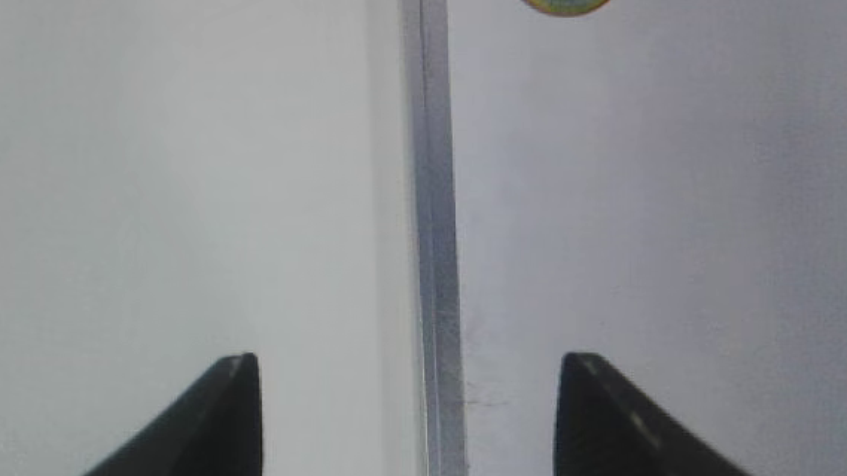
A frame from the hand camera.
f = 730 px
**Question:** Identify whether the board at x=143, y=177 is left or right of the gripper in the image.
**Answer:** left

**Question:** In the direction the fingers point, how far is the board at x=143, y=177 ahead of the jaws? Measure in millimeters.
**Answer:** 178

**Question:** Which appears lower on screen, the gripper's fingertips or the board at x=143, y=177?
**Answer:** the gripper's fingertips

